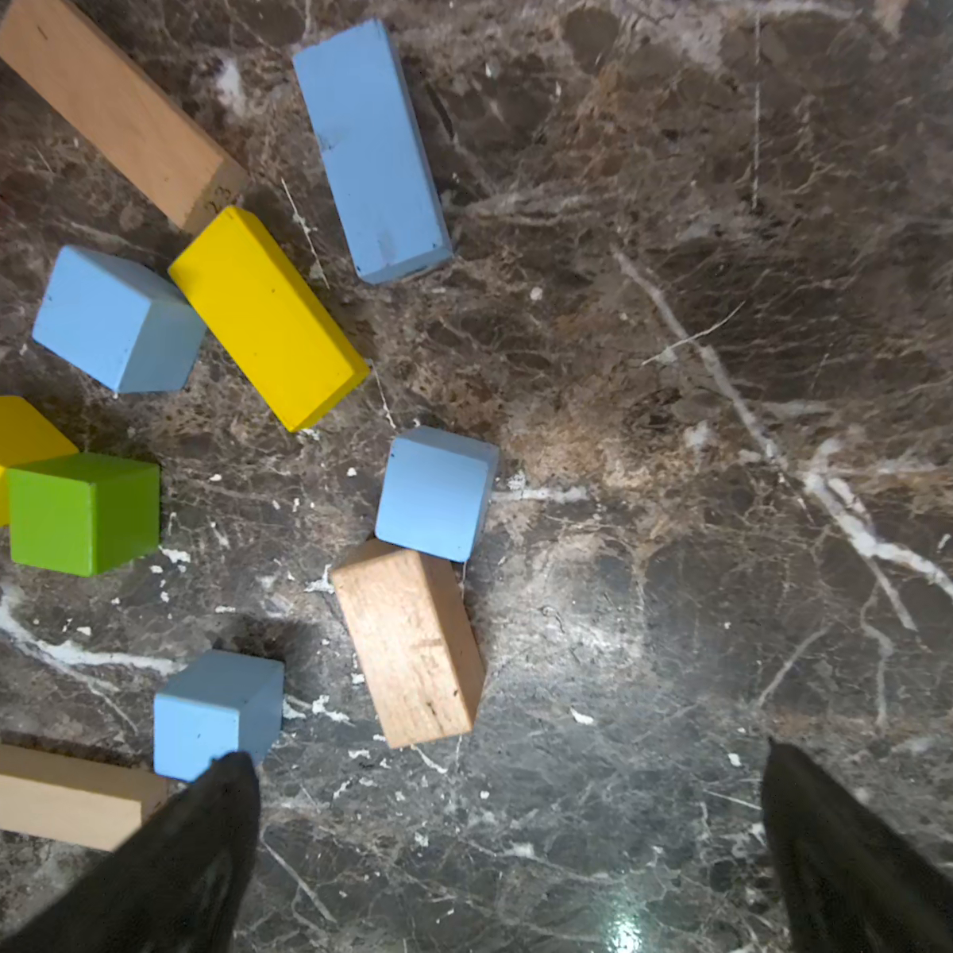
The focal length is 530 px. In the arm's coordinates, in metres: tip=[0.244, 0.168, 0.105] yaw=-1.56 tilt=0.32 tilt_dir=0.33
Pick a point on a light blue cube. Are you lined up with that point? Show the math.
Light blue cube: at (350, 67)
Going straight down, the gripper lands at: (541, 579)
Offset right in the image ≈ -0.055 m
Offset up in the image ≈ 0.148 m
Image right, in the arm's axes = (cos(yaw), sin(yaw)) = (cos(-1.56), sin(-1.56)) = (0.011, -1.000)
Image up, in the arm's axes = (-sin(yaw), cos(yaw)) = (1.000, 0.011)
Move = offset right × image right + offset up × image up = -0.055 × (0.011, -1.000) + 0.148 × (1.000, 0.011) = (0.147, 0.057) m
Target = tip + move = (0.244, 0.168) + (0.147, 0.057) = (0.391, 0.225) m
Length of the move = √(0.147² + 0.057²) = 0.158 m
Lined up (within 0.02 m)? 0.158 ≥ 0.02, so no
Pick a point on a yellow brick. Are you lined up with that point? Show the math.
Yellow brick: at (260, 309)
Going straight down, the gripper lands at: (541, 579)
Offset right in the image ≈ -0.088 m
Offset up in the image ≈ 0.085 m
Image right, in the arm's axes = (cos(yaw), sin(yaw)) = (cos(-1.56), sin(-1.56)) = (0.011, -1.000)
Image up, in the arm's axes = (-sin(yaw), cos(yaw)) = (1.000, 0.011)
Move = offset right × image right + offset up × image up = -0.088 × (0.011, -1.000) + 0.085 × (1.000, 0.011) = (0.084, 0.089) m
Target = tip + move = (0.244, 0.168) + (0.084, 0.089) = (0.328, 0.257) m
Length of the move = √(0.084² + 0.089²) = 0.122 m
Lined up (within 0.02 m)? 0.122 ≥ 0.02, so no
